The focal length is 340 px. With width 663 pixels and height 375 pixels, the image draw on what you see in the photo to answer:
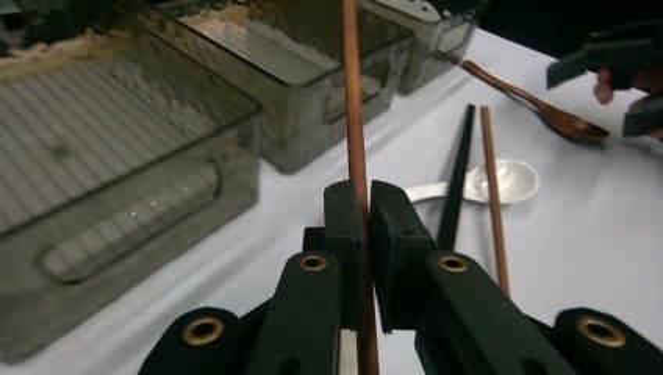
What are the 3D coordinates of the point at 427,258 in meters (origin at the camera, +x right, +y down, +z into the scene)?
(0.020, 0.015, 0.072)

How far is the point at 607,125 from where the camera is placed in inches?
15.20

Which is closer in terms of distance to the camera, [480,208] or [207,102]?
[207,102]

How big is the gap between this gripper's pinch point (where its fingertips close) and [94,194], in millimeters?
104

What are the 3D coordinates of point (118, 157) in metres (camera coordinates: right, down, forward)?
(-0.155, -0.022, 0.245)

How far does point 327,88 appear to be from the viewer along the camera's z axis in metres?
0.227

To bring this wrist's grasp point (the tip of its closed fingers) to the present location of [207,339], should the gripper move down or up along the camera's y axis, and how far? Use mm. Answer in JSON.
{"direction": "down", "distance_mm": 17}

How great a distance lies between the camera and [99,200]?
13.5 centimetres

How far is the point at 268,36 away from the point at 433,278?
40.8cm

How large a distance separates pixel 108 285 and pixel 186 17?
336 millimetres

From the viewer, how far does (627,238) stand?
0.269 m

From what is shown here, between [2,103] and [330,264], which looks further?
[2,103]

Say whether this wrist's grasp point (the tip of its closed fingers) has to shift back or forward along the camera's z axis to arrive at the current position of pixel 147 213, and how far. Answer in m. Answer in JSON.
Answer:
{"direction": "forward", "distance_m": 0.047}

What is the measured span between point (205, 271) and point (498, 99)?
0.361 m

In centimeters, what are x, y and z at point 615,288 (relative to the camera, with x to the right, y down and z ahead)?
(19.8, 7.0, 23.4)

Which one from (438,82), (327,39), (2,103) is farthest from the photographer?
(438,82)

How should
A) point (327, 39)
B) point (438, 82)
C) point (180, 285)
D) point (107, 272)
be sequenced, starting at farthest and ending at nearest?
1. point (438, 82)
2. point (327, 39)
3. point (180, 285)
4. point (107, 272)

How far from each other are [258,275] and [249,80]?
12.5 centimetres

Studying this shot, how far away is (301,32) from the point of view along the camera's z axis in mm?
381

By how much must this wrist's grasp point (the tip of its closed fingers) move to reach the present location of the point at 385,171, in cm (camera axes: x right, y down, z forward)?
(3.5, -2.1, 16.7)

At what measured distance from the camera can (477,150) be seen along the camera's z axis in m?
0.319

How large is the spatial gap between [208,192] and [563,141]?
355mm

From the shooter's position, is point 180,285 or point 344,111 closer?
point 180,285

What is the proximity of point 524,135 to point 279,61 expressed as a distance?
273 millimetres

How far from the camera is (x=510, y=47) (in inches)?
19.66

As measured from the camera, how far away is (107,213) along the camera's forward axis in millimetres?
141

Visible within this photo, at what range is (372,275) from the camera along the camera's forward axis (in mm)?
88
